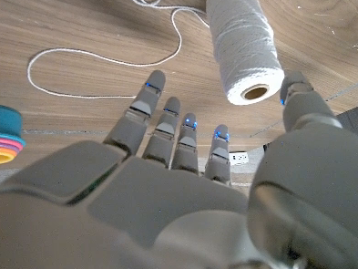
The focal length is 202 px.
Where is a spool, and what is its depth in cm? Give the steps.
Position in the image: (243, 38)
Endpoints: (213, 47), (273, 31)
Size in pixels = sqrt((273 - 213)^2 + (47 - 31)^2) = 62 px
Physical size ≈ 5.1 cm
Depth = focal length * physical size / size in pixels = 202 * 5.1 / 62 = 16.6 cm
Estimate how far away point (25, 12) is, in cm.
17.2
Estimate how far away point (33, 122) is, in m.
0.332
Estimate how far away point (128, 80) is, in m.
0.286
